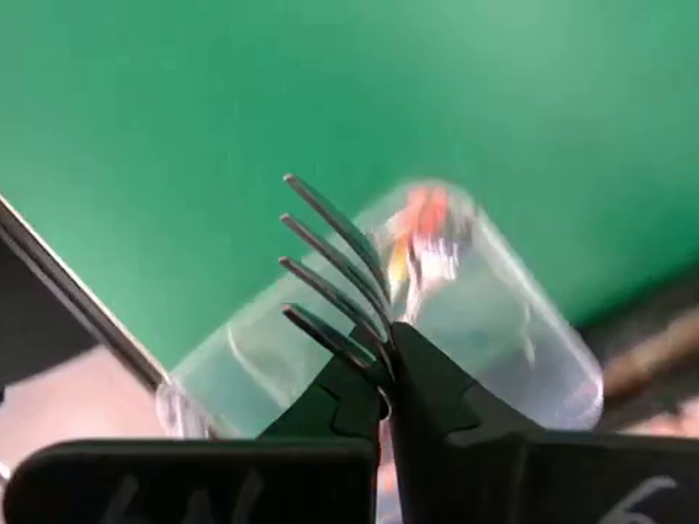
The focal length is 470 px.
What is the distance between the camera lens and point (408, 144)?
10.51 inches

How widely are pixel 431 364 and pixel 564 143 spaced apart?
214mm

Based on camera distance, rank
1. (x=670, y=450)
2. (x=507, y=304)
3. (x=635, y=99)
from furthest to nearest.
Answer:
(x=507, y=304) > (x=635, y=99) > (x=670, y=450)

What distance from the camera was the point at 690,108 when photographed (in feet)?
0.79

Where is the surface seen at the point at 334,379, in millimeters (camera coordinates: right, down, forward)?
(-3, 19, 76)

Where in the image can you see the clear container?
(471, 342)

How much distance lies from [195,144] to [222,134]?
0.02 metres

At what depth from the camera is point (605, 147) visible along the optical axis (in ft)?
0.83

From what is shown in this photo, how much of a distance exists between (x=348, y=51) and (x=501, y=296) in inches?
6.49

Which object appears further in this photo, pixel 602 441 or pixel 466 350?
pixel 466 350

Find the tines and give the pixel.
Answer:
[364, 319]

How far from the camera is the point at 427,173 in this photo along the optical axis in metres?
0.27

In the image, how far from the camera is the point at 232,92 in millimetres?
271

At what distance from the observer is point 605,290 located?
0.28 m

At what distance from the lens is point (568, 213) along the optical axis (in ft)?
0.87

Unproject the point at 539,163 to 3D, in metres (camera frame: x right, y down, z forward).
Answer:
(0.102, -0.053, 0.260)

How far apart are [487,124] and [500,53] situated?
35 mm

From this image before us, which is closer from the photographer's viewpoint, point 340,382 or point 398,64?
point 340,382

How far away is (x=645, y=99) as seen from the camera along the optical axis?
24.2 centimetres
